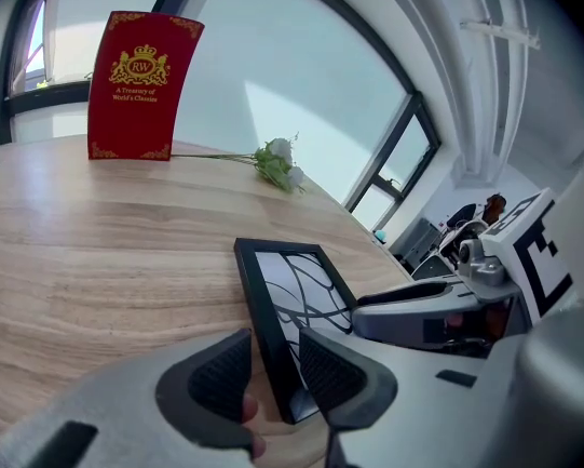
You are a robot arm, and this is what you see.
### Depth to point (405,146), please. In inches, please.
~56.6 in

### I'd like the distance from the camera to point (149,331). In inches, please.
~2.6 in

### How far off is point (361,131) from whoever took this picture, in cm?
~115.6 cm

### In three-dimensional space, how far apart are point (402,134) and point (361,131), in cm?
~45.7 cm

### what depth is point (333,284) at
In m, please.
~0.156 m

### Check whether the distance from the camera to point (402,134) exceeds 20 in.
yep

